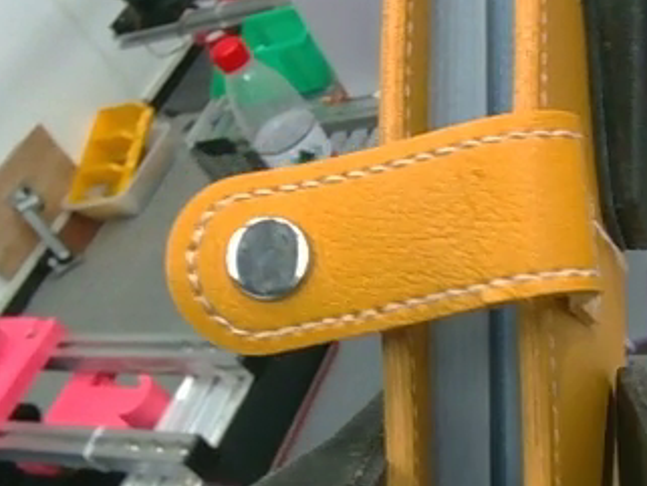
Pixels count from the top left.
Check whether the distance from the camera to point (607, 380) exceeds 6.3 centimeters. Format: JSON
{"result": true}
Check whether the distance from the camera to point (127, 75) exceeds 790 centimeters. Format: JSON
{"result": false}
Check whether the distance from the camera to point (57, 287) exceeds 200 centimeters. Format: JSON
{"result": true}
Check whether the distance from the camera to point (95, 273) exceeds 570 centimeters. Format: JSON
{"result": false}
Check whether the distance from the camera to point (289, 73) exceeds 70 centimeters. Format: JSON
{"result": true}
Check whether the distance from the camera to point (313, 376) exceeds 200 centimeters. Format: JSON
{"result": false}
